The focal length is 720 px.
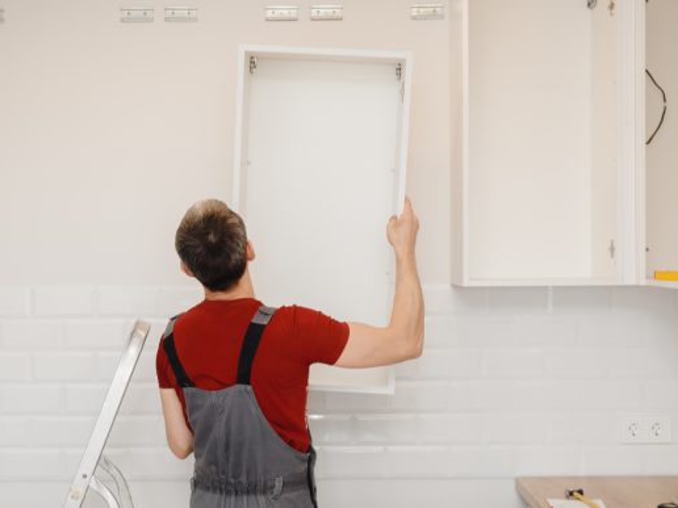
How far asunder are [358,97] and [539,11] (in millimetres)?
678

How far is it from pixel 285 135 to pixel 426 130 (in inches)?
18.3

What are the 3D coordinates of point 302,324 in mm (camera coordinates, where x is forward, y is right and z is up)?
(1572, -79, -155)

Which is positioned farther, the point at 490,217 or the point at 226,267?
the point at 490,217

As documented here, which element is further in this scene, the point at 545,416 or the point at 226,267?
the point at 545,416

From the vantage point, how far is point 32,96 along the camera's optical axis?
2212 millimetres

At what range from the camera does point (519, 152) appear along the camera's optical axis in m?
2.26

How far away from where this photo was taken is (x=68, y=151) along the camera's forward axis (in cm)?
221

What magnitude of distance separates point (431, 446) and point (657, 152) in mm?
1118

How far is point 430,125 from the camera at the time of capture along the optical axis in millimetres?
2249

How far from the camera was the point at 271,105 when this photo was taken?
2.05 m

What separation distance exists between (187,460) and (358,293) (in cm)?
75

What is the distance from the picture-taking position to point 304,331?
61.8 inches

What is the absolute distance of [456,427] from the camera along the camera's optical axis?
2.26m

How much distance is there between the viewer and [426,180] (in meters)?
2.25

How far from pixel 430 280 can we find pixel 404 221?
0.38 meters

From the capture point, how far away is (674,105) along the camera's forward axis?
218 centimetres

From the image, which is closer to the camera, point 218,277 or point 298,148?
point 218,277

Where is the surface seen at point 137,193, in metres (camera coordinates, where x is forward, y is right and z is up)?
(2.22, -0.63, 0.19)

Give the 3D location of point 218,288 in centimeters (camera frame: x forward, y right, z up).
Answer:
(160, -27, -8)

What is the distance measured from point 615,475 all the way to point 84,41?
2.13m
